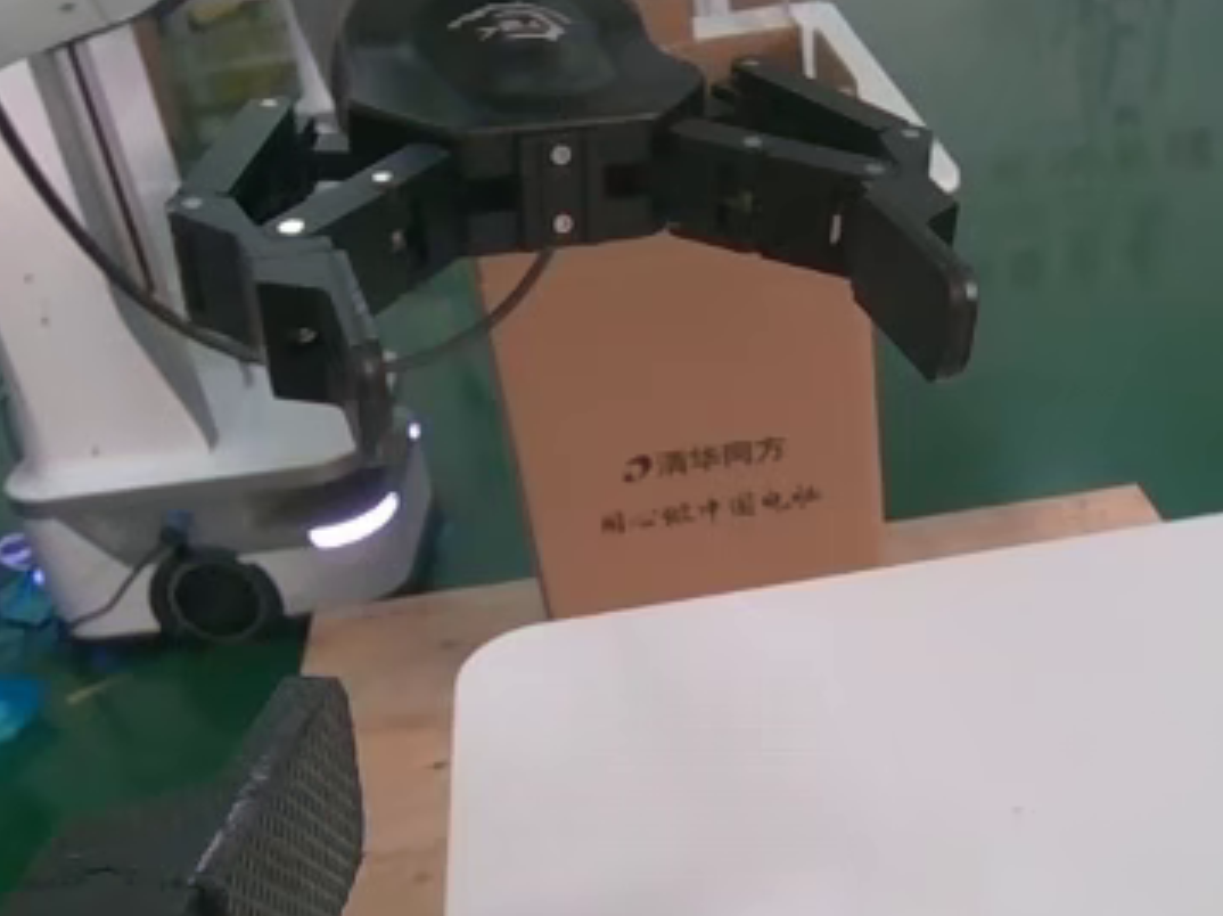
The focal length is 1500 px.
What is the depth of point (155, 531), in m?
1.843
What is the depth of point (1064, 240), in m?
2.608
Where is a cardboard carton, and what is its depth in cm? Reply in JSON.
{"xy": [695, 442], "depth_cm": 131.6}
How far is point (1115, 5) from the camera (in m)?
3.653
